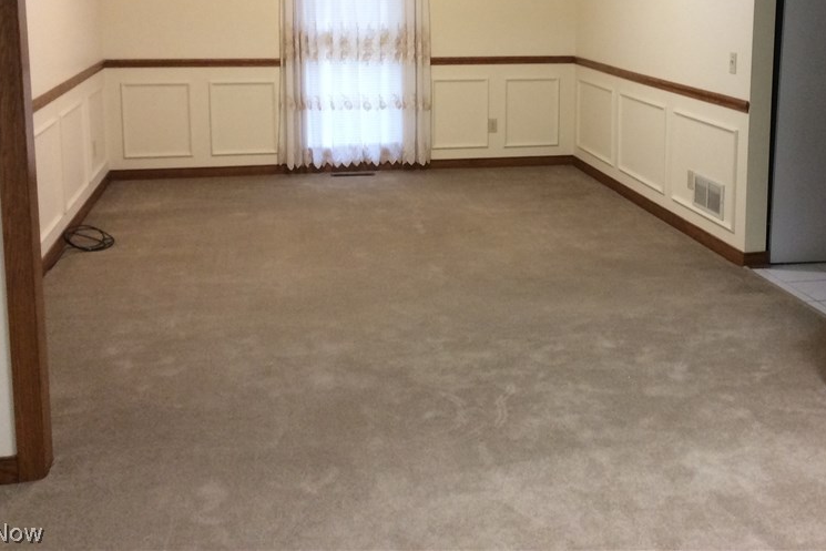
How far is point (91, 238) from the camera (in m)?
5.917
